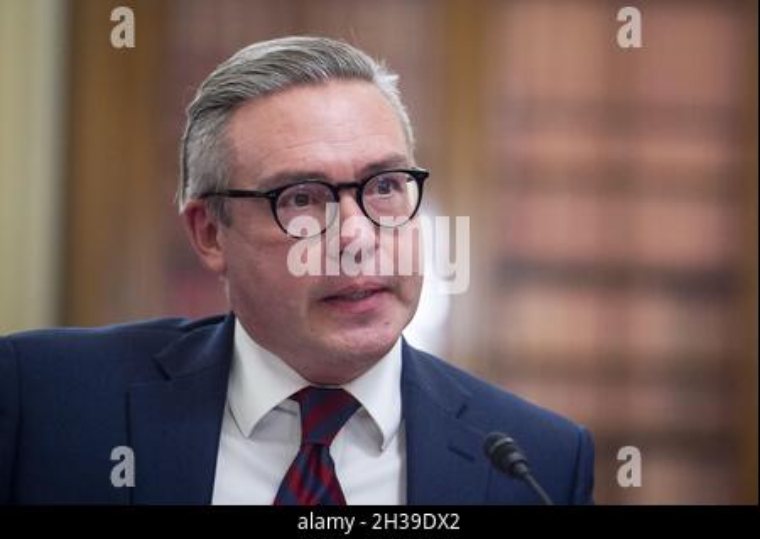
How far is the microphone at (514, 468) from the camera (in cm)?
255.3
